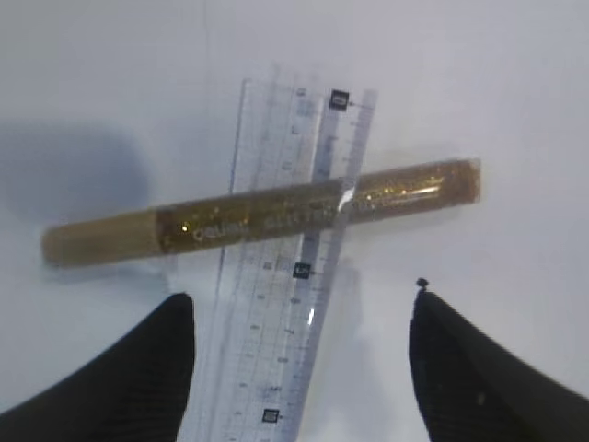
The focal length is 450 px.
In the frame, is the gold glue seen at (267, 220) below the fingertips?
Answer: no
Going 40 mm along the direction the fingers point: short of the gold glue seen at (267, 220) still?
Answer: no
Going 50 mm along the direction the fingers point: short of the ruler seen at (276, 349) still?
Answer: no
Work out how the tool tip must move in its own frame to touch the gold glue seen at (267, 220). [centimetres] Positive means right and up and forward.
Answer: [-1.1, 2.1, 2.2]
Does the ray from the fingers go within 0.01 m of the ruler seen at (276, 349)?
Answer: no
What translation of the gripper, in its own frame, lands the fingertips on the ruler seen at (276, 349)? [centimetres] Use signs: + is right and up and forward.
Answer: [-0.8, -2.5, 2.1]
